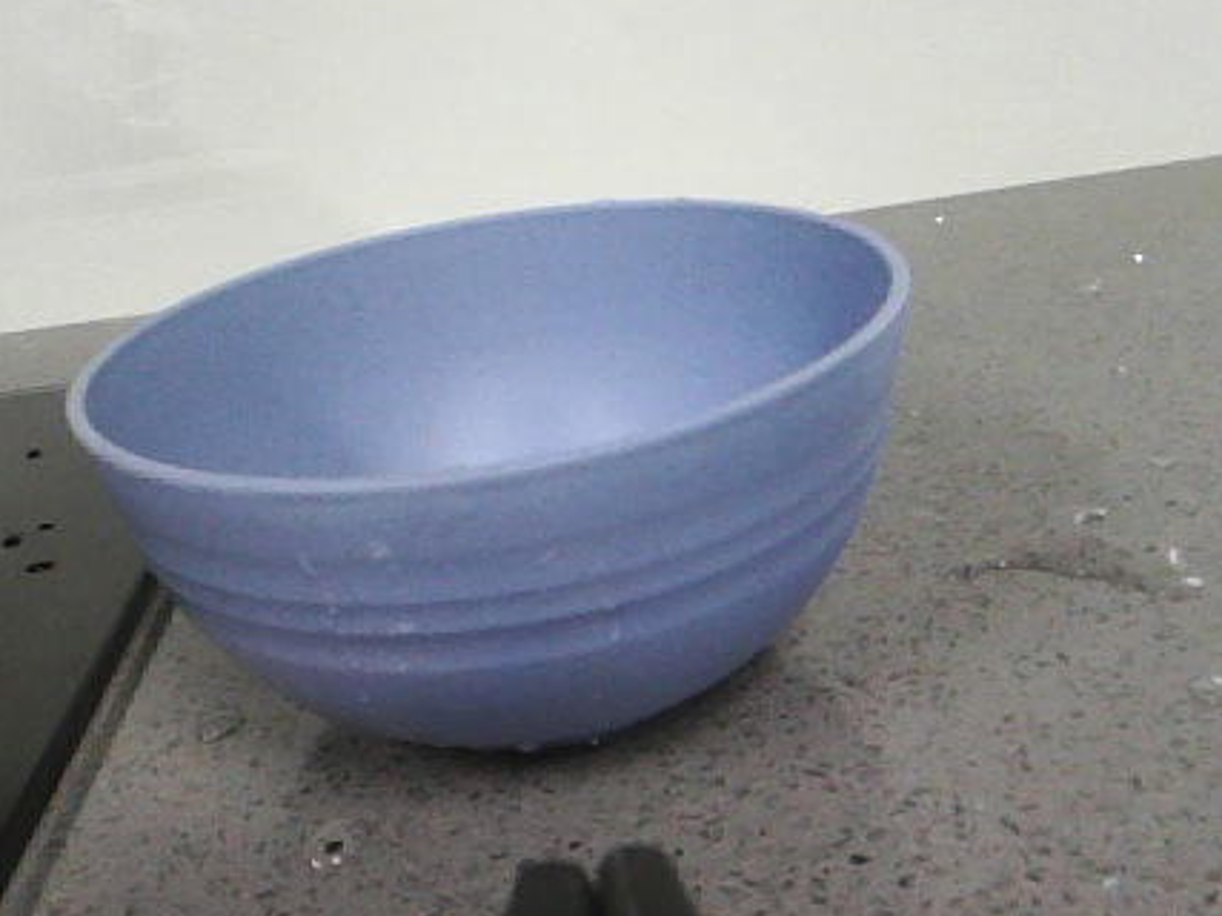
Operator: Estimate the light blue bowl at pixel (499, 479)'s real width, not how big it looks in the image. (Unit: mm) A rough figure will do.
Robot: About 122 mm
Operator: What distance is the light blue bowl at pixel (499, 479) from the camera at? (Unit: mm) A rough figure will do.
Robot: About 197 mm
